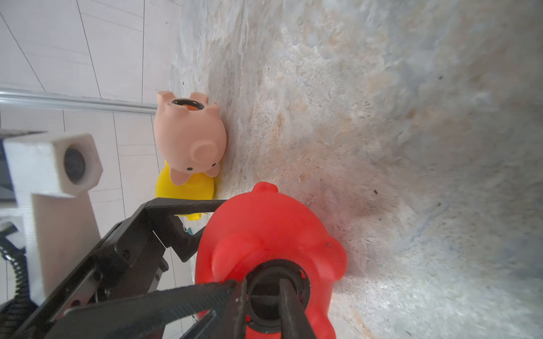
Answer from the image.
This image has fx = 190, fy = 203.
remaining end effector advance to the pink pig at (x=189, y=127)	19.3cm
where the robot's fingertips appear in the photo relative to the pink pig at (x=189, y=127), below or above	Below
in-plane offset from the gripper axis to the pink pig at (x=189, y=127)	Left by 10.0cm; up by 3.2cm
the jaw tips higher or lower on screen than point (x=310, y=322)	Higher
